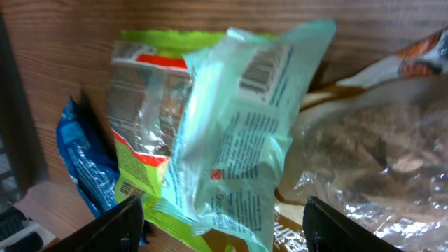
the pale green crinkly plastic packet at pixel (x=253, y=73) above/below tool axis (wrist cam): Up 2.0 inches.
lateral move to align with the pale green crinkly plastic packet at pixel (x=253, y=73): Right 0.5 inches.
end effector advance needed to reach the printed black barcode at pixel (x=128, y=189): 4.3 inches.
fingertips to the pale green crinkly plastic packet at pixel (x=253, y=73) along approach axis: 1.2 inches.
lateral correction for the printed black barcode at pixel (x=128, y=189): Left.
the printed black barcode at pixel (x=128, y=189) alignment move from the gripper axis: Left 3.7 inches; down 3.3 inches.
